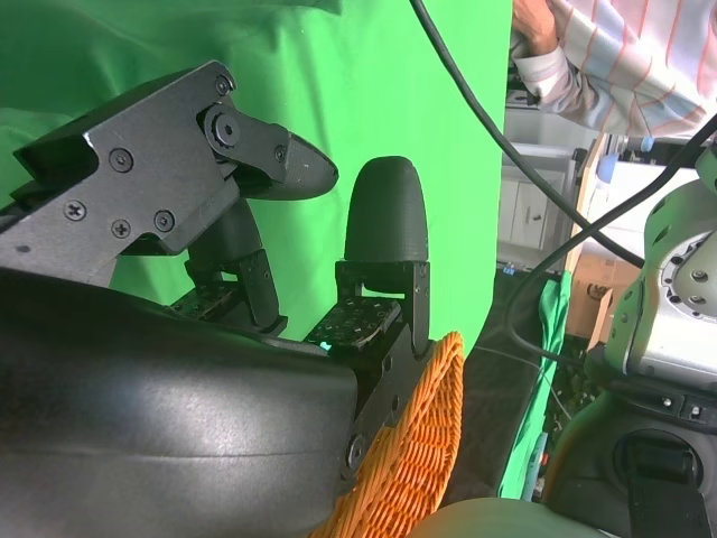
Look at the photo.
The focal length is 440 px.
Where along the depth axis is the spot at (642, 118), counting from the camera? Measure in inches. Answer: 33.2 in
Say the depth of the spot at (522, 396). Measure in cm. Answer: 98.0 cm
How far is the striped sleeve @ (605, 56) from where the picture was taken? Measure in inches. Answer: 30.6 in
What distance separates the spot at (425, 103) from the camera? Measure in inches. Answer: 15.7 in
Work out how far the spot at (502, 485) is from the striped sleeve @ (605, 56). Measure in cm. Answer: 83.8 cm
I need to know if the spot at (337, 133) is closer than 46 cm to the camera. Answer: yes
